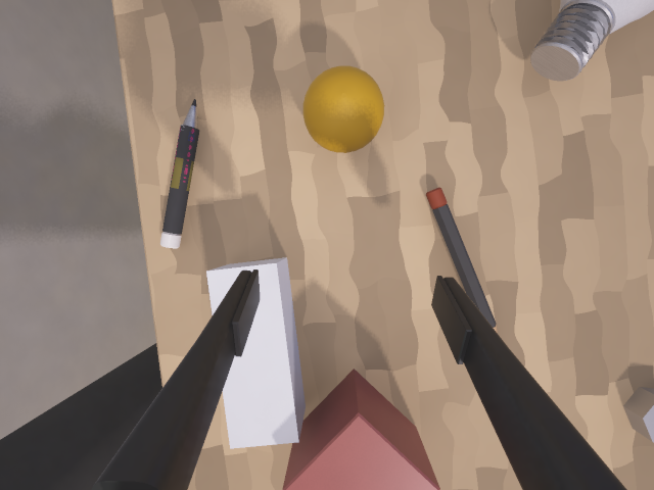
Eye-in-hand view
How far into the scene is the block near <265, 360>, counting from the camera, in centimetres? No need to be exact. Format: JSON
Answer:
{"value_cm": 17}
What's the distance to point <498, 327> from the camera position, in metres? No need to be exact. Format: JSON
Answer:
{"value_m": 0.20}
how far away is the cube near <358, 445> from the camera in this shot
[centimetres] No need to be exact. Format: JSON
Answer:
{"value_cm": 16}
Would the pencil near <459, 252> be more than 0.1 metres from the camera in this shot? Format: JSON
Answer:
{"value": true}
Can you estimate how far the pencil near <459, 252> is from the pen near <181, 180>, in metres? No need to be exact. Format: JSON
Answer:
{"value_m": 0.16}
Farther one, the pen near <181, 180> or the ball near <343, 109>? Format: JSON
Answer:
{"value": "pen"}
